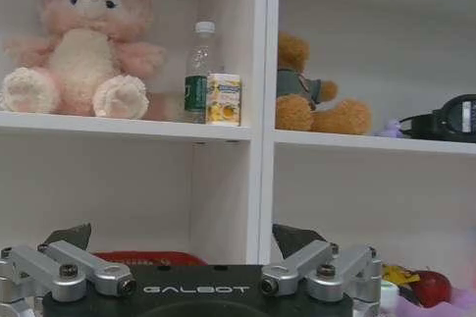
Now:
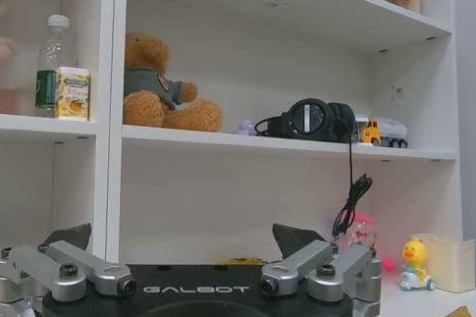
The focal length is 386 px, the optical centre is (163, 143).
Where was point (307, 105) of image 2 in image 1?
[467, 102]
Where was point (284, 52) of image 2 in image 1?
[430, 41]
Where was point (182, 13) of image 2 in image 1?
[316, 7]
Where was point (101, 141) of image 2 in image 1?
[254, 146]
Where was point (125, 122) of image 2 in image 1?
[276, 126]
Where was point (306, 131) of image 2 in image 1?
[465, 131]
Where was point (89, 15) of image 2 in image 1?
[238, 20]
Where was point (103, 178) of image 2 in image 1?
[256, 181]
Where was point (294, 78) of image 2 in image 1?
[442, 69]
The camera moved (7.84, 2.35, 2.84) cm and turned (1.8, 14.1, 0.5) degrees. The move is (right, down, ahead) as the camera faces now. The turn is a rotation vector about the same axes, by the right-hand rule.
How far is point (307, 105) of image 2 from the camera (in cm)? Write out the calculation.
Same point in image 1: (467, 102)
Lens distortion: too large to triangulate
Estimated depth ~ 81.4 cm
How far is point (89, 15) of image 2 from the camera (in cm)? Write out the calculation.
Same point in image 1: (238, 20)
Lens distortion: small
With the camera's turn undone = (238, 20) rotated by (-1.8, -14.1, -0.5) degrees = (141, 35)
Shift in x = 141 - 89 = 52 px
Pixels from centre = 141 - 163 = -22 px
Depth = (focal length * move right - pixels from centre * move ahead) / shift = (386 * 7.84 - (-22) * 2.84) / 52 = (3026.24 - (-62.48)) / 52 = 3088.72 / 52 = 59.4 cm
